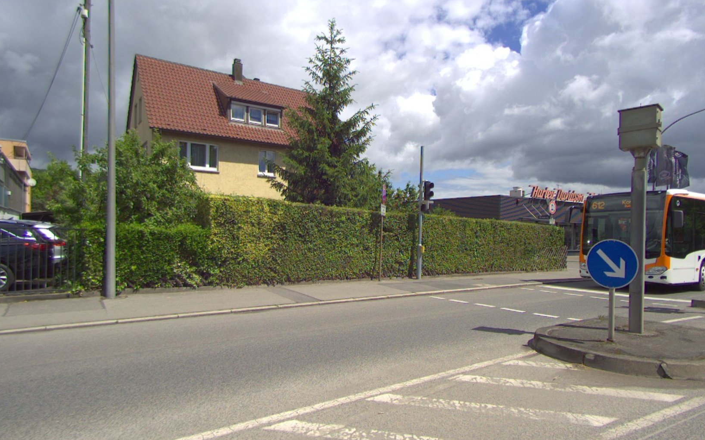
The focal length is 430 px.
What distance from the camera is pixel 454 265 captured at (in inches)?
617

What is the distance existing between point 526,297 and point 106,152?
1002 centimetres

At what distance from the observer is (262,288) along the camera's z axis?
10152 mm

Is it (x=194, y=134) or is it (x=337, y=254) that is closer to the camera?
(x=337, y=254)

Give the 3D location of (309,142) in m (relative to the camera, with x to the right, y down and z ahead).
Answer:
(-1.64, -2.80, 16.06)

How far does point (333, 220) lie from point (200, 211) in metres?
3.74

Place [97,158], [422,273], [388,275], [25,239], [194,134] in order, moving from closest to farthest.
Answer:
[25,239] → [97,158] → [388,275] → [422,273] → [194,134]

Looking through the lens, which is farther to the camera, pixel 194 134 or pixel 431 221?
pixel 194 134

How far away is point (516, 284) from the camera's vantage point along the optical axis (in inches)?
525

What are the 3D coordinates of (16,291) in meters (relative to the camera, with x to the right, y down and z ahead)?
(-6.65, 1.36, 8.03)

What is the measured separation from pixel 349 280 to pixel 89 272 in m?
6.51

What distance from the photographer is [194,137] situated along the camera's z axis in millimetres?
22496

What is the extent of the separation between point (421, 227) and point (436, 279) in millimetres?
2109

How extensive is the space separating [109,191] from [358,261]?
694 centimetres

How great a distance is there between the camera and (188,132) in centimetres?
2219

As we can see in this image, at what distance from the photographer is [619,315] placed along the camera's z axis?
718cm

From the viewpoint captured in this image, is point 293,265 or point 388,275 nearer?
point 293,265

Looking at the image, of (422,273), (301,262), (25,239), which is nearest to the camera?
(25,239)

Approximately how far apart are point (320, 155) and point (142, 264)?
319 inches

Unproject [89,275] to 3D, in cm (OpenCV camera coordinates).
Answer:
(-548, 111, 854)

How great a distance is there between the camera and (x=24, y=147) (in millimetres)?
47170

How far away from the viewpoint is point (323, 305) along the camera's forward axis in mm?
8749

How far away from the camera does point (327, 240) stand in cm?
1213
